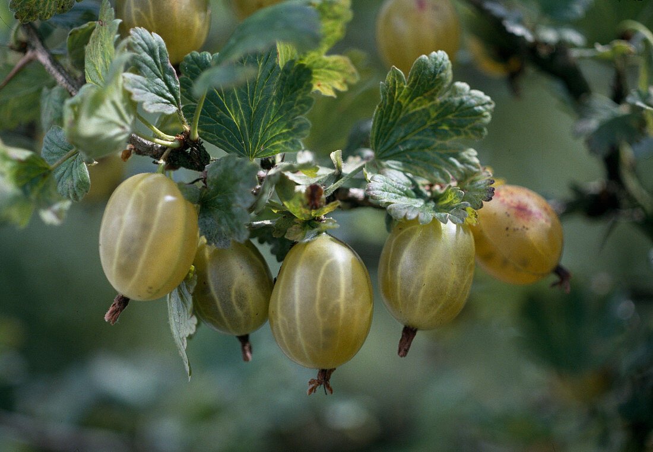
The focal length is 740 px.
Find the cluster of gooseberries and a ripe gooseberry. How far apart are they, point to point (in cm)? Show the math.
Cluster of gooseberries: pixel (321, 270), depth ≈ 11.9 cm
Ripe gooseberry: pixel (320, 306), depth ≈ 11.8 cm
Offset in the image plane ≈ 0.6 cm
Depth offset = 11.9 - 11.8 = 0.1 cm
Distance = sqrt(offset in the image plane^2 + depth offset^2) = sqrt(0.6^2 + 0.1^2) = 0.6 cm
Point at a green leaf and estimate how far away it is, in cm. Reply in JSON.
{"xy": [253, 106], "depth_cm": 12.9}
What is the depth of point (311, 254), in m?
0.121
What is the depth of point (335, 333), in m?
0.118
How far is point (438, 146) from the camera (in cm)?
13.0
